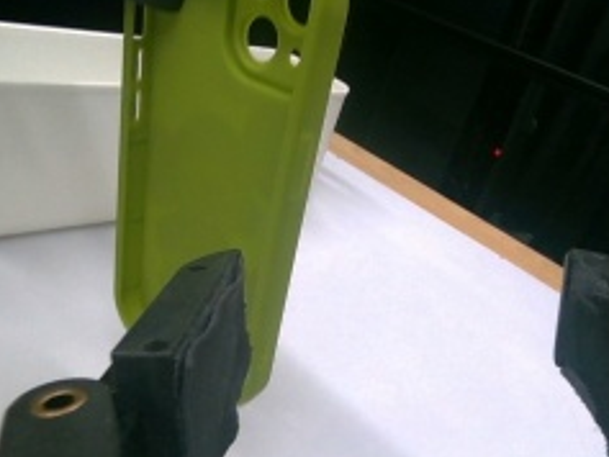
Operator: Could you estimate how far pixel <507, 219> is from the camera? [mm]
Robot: 2167 mm.
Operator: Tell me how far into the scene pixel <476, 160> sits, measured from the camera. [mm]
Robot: 1610 mm.
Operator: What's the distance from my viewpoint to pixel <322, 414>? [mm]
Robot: 268 mm.
